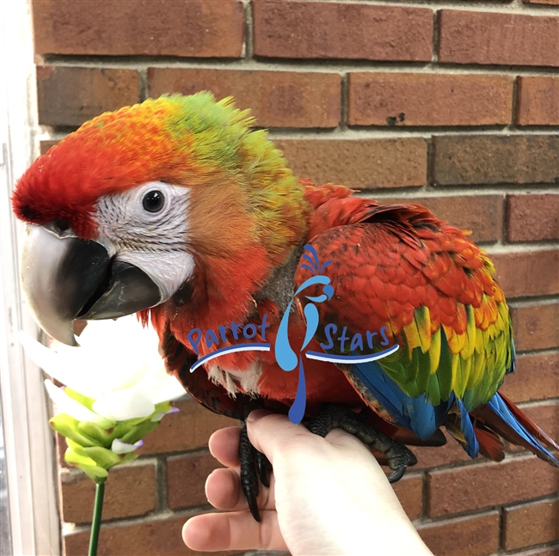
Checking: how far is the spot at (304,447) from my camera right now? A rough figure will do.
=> Roughly 60 cm.
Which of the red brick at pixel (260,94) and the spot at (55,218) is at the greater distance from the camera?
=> the red brick at pixel (260,94)
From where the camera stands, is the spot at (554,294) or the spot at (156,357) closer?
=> The spot at (156,357), I think.
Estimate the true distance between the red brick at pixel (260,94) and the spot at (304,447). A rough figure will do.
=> Around 36 cm, point to point.
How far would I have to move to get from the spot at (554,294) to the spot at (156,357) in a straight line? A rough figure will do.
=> The distance is about 50 cm.
